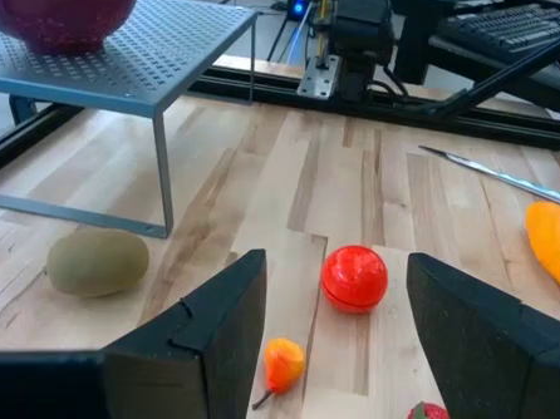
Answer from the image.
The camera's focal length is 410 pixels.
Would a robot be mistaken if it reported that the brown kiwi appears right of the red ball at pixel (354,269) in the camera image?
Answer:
Yes
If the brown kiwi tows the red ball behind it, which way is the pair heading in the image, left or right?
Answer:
Left
